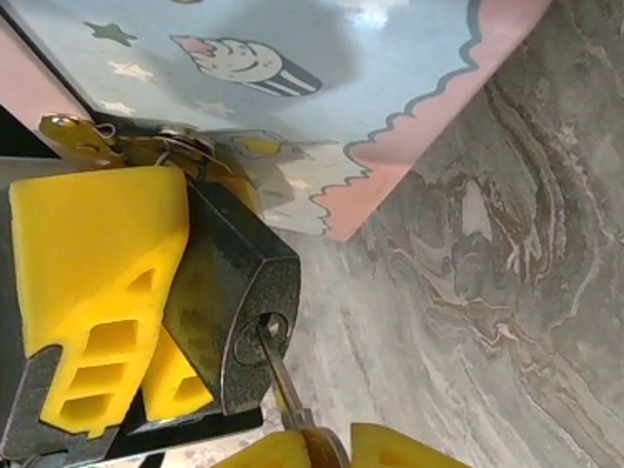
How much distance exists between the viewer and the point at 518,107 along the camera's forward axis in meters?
0.166

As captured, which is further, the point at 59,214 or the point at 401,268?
the point at 401,268

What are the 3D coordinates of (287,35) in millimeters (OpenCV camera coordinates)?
(-3, -23, 75)

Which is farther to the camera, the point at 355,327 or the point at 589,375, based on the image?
the point at 355,327

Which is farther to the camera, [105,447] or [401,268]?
[401,268]

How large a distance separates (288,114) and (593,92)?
0.072 metres

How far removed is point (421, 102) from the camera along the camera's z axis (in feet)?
0.277

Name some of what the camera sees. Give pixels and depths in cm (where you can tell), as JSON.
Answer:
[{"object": "small dark padlock", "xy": [230, 295], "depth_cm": 10.8}, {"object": "thin silvery key", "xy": [277, 382]}]

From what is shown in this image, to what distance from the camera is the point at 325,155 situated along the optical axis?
4.49 inches

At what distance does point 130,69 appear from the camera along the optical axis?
0.092 meters

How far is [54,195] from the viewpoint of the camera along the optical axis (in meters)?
0.119

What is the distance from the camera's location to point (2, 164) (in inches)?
7.34

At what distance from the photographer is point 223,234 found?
0.110m

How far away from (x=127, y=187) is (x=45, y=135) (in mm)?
21

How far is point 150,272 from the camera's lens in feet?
0.385

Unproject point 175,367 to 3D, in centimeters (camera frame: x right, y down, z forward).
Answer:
(-3.0, 2.9, 14.4)

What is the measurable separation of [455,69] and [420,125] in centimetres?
1.9

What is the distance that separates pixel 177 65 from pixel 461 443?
0.185 meters
